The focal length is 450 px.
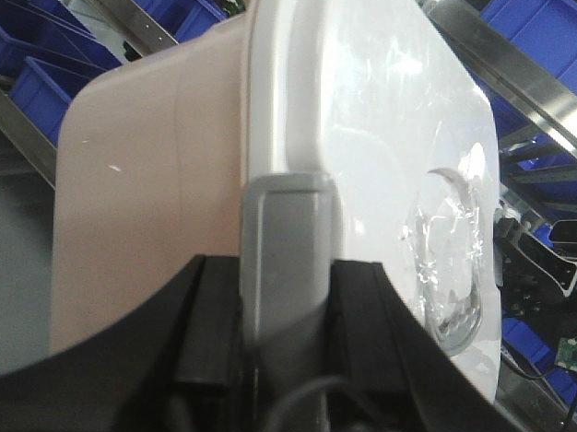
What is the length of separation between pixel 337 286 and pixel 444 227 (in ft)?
0.47

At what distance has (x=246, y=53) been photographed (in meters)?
0.12

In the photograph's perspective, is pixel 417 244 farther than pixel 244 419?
Yes

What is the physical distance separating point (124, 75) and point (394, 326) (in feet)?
0.50

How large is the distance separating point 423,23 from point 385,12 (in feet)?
0.14

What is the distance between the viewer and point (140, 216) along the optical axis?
158mm

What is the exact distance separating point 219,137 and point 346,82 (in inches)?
1.58

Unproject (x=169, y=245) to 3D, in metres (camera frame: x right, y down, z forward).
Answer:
(-0.039, 0.010, 0.151)

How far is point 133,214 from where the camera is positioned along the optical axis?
161 mm

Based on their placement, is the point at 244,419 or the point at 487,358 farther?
the point at 487,358

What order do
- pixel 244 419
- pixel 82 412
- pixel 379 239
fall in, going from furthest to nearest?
pixel 379 239 > pixel 244 419 > pixel 82 412

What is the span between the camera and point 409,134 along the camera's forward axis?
17.7cm

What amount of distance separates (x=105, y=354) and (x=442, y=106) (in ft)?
0.60

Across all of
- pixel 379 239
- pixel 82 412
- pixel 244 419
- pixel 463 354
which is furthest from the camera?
pixel 463 354

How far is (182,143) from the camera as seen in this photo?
144 millimetres

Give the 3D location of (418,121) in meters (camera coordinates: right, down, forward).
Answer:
(0.052, -0.038, 0.184)

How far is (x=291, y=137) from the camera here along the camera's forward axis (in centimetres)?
11.3

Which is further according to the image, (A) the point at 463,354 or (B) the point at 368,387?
(A) the point at 463,354

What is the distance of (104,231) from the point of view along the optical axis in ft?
0.57

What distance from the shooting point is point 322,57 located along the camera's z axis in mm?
114

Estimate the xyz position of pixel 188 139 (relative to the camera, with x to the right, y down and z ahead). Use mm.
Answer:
(-32, -24, 143)

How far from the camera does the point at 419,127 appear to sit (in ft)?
0.61
